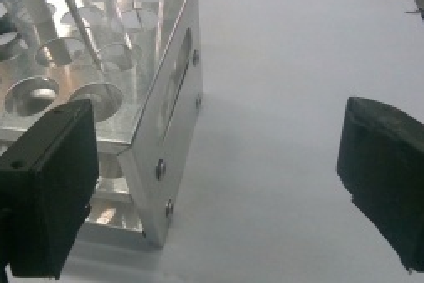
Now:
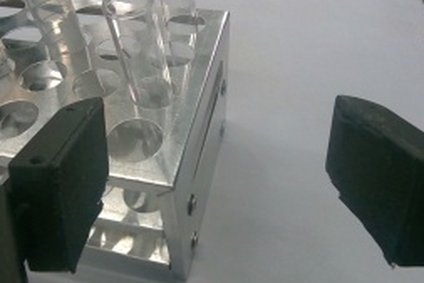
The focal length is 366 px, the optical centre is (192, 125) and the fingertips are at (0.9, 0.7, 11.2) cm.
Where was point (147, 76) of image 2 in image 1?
[108, 40]
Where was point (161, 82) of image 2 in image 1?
[122, 45]
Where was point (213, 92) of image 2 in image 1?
[183, 60]
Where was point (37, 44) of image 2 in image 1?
[2, 17]
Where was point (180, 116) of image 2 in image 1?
[141, 78]
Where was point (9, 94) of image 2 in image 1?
out of view
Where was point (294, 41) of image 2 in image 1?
[272, 14]
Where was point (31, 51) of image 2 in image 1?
out of view
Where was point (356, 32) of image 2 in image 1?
[336, 4]
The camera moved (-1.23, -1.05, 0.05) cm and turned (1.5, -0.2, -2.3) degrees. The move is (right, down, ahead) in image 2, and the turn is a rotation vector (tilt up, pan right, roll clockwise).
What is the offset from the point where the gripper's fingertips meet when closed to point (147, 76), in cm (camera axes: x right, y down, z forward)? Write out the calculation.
Match in image 1: (108, 40)
Lens distortion: small
With the camera's turn undone = (108, 40) rotated by (-1.5, 0.2, 2.3) degrees = (113, 47)
Shift in x = 113 - 147 = -34 px
Pixels from centre = 113 - 192 = -79 px
Depth = (focal length × move right - pixels from centre × move ahead) / shift = (366 × (-1.23) - (-79) × 0.05) / (-34) = (-450.18 - (-3.95)) / (-34) = -446.23 / (-34) = 13.1 cm
Right of the camera = (x - centre x) × depth / focal length = (147 - 192) × 13.1 / 366 = -1.6 cm
Down from the camera = (y - centre y) × depth / focal length = (76 - 125) × 13.1 / 366 = -1.8 cm
Offset = (right, down, depth) - fingertips = (-1.6, -1.8, 13.1) - (0.9, 0.7, 11.2) = (-2.5, -2.5, 1.9) cm
Would the fingertips close on that exact spot? no
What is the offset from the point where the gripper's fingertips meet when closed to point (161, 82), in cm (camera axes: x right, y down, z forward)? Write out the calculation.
Match in image 1: (122, 45)
Lens distortion: small
With the camera's turn undone = (122, 45) rotated by (-1.5, 0.2, 2.3) degrees = (127, 52)
Shift in x = 127 - 161 = -34 px
Pixels from centre = 127 - 192 = -65 px
Depth = (focal length × move right - pixels from centre × move ahead) / shift = (366 × (-1.23) - (-65) × 0.05) / (-34) = (-450.18 - (-3.25)) / (-34) = -446.93 / (-34) = 13.1 cm
Right of the camera = (x - centre x) × depth / focal length = (161 - 192) × 13.1 / 366 = -1.1 cm
Down from the camera = (y - centre y) × depth / focal length = (82 - 125) × 13.1 / 366 = -1.5 cm
Offset = (right, down, depth) - fingertips = (-1.1, -1.5, 13.1) - (0.9, 0.7, 11.2) = (-2.0, -2.2, 1.9) cm
Would the fingertips close on that exact spot? no
